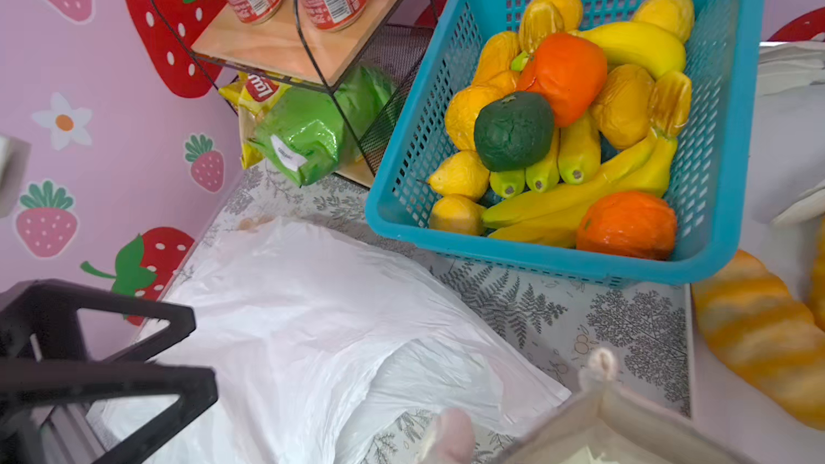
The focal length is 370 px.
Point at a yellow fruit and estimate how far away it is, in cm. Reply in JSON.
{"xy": [665, 9], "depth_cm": 35.2}
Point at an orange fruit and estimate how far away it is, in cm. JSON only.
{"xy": [628, 224], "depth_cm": 27.1}
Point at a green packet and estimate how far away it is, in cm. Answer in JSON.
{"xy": [303, 140], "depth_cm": 41.3}
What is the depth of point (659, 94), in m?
0.278
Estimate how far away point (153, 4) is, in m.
0.505
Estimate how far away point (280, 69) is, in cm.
38.9
